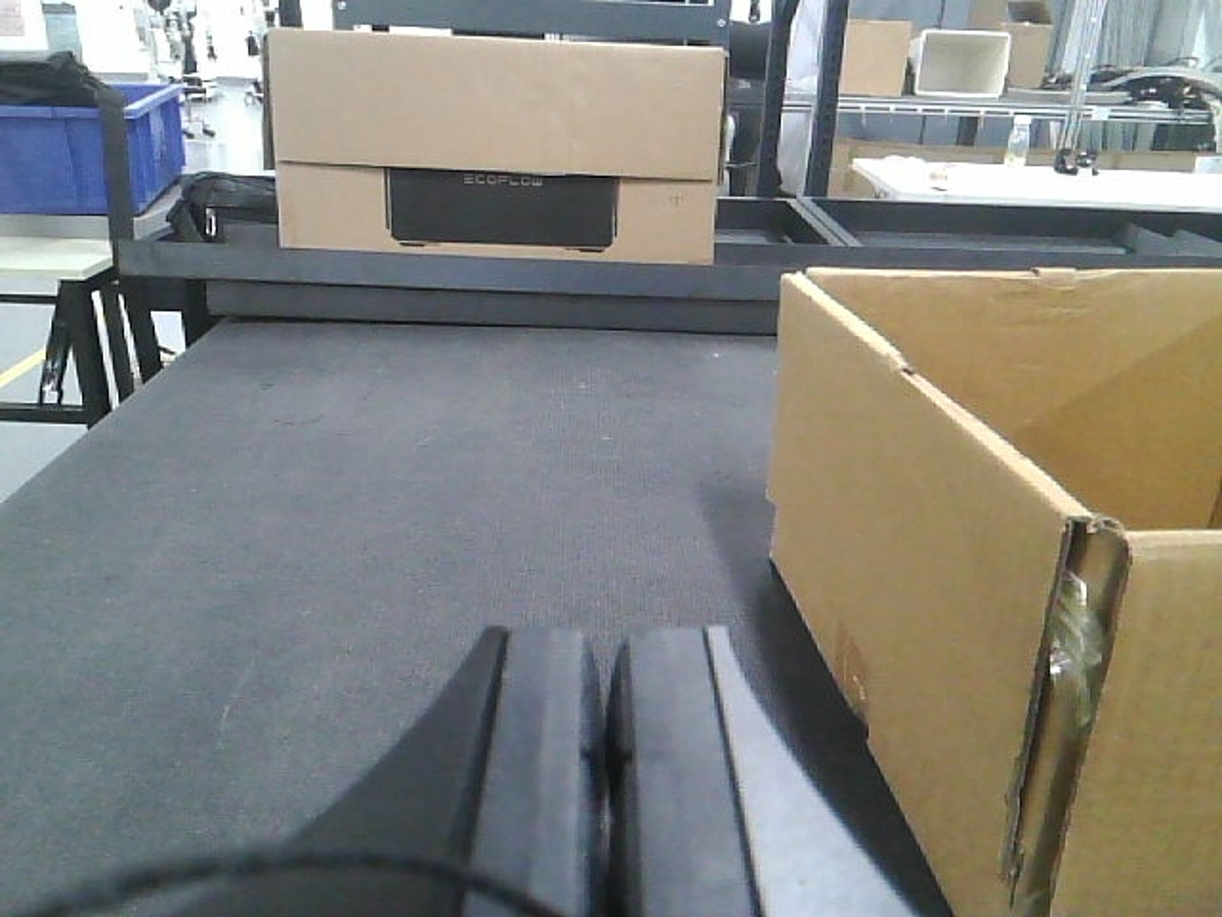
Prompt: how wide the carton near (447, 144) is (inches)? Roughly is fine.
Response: 8 inches.

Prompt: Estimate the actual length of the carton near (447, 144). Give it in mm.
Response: 448 millimeters.

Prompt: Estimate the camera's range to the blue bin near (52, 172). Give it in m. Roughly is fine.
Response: 1.37 meters.

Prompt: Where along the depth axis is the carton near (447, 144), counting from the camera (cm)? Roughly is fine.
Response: 95 centimeters.

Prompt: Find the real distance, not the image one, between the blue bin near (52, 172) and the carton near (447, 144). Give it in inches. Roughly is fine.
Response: 30 inches.

